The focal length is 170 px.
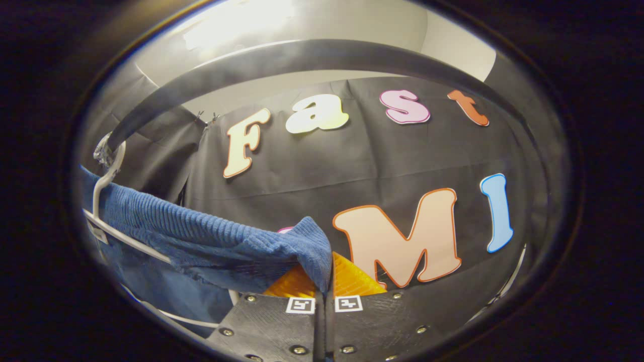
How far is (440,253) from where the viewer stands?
1.022ft

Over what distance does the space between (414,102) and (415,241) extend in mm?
588

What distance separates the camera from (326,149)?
50.6cm

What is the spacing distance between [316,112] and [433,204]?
1.793 ft

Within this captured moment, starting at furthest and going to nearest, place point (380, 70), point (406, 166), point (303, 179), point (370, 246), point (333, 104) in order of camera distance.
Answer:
point (380, 70)
point (333, 104)
point (303, 179)
point (406, 166)
point (370, 246)

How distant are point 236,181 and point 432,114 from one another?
0.83m

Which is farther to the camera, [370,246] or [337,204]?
[337,204]

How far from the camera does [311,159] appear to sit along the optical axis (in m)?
0.51

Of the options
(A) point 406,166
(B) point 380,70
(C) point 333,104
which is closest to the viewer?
(A) point 406,166

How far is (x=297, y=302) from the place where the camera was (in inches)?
2.41

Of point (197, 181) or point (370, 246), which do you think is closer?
point (370, 246)

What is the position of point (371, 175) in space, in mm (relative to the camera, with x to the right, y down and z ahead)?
(136, -32, 438)

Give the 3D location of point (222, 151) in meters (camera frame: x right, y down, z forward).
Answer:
(-0.482, -0.182, 0.641)

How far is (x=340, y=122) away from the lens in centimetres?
52.7

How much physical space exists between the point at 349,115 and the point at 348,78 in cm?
42.8

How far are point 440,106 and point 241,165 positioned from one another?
2.905 feet

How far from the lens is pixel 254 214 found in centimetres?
50.1

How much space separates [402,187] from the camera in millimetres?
402

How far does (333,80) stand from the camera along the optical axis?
2.341 ft

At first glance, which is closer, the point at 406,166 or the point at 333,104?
the point at 406,166

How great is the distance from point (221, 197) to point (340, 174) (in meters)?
0.48

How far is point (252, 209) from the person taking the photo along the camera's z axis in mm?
509

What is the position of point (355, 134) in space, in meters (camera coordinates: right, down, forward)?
(0.107, -0.189, 0.498)
